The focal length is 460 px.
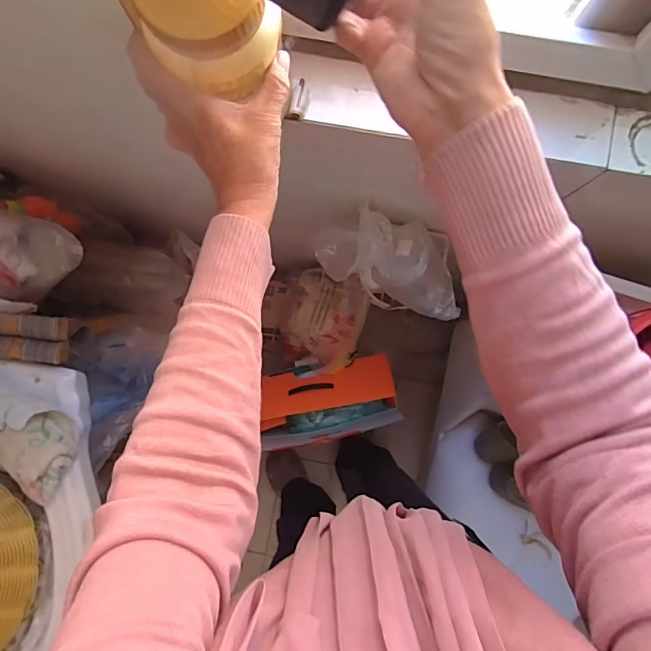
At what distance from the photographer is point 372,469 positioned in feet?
3.974

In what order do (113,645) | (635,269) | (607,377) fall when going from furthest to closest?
1. (635,269)
2. (607,377)
3. (113,645)

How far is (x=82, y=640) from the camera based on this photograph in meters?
0.212

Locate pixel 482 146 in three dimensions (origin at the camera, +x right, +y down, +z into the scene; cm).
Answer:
(8.5, -9.6, 24.5)

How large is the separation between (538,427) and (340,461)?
3.387 feet

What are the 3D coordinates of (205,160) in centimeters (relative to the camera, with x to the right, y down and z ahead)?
(-9.4, -13.0, 35.9)

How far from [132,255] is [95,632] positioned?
0.799 metres

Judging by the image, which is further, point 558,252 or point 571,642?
point 558,252

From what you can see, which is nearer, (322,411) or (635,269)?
(322,411)

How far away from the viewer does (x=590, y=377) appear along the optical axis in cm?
25.9

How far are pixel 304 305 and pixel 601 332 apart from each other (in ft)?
2.756

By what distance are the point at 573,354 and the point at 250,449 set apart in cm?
21.9

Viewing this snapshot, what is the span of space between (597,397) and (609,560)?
0.085 metres

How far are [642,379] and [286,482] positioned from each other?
1177 mm

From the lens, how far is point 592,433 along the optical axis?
0.264 metres

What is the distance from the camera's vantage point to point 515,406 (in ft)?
0.978

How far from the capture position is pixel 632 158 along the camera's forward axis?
0.447 m

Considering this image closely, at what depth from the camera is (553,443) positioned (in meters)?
0.279

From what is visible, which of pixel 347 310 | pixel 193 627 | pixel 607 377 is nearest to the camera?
pixel 193 627

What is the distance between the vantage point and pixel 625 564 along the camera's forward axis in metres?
0.209

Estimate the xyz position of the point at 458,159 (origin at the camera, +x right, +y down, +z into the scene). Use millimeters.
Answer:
(75, -93, 256)

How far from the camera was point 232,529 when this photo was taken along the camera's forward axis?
11.24 inches

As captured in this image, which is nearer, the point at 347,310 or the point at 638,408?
the point at 638,408
